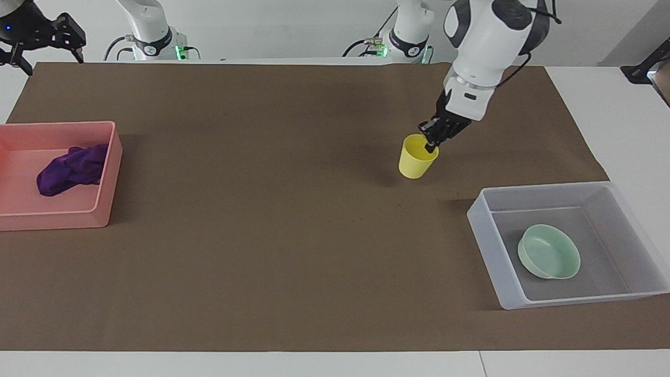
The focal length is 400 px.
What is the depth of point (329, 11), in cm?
183.4
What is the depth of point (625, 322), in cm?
82.8
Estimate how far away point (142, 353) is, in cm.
77.5
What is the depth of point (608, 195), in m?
0.930
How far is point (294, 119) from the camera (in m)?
1.122
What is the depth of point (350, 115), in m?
1.132
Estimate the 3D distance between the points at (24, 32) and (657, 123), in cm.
158.1
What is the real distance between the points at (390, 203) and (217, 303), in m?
0.461
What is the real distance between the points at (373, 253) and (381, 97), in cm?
47.9
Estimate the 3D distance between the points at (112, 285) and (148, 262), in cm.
8.3
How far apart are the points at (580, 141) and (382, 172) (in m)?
0.569
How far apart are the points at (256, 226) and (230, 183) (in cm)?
12.9
